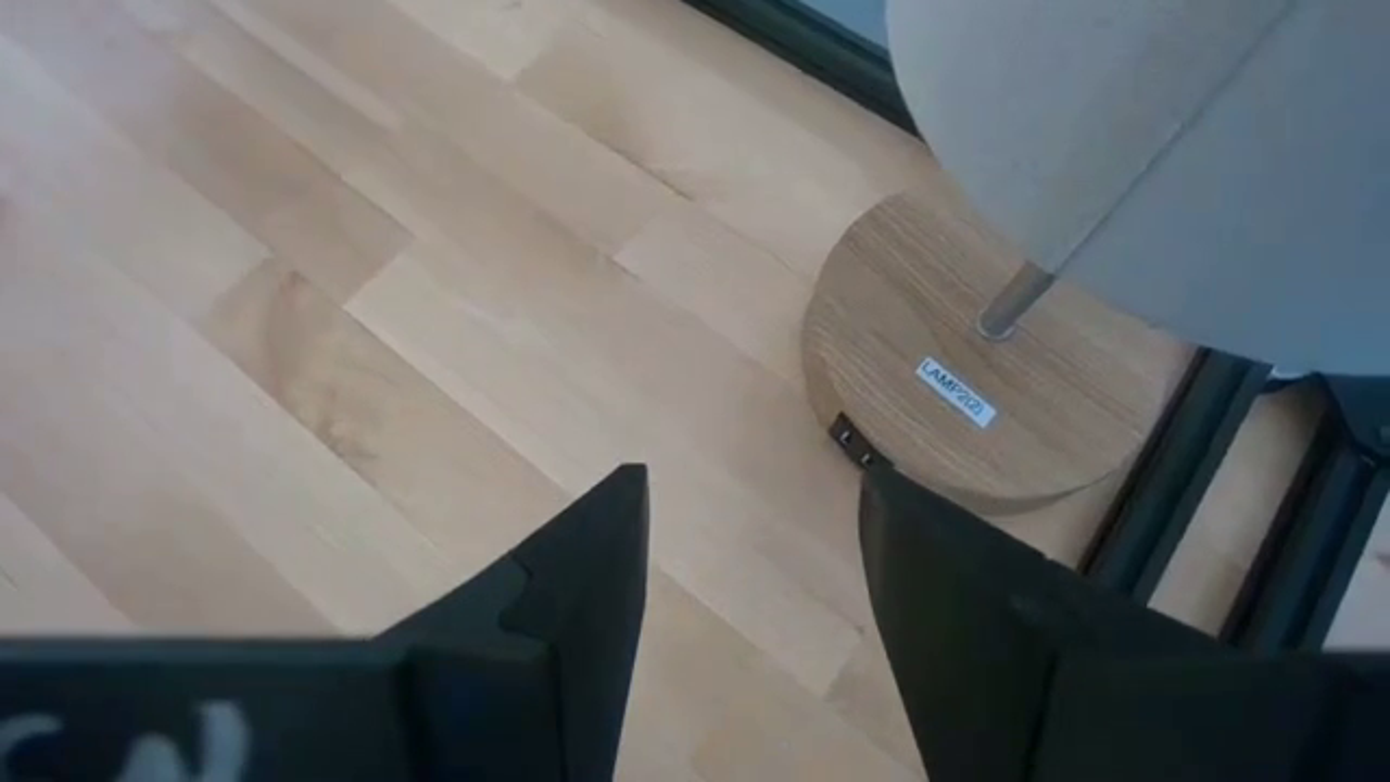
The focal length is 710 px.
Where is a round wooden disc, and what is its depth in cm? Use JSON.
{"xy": [1073, 379], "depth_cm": 27.0}
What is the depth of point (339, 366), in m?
0.304
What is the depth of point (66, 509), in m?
0.280
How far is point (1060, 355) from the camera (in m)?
0.273
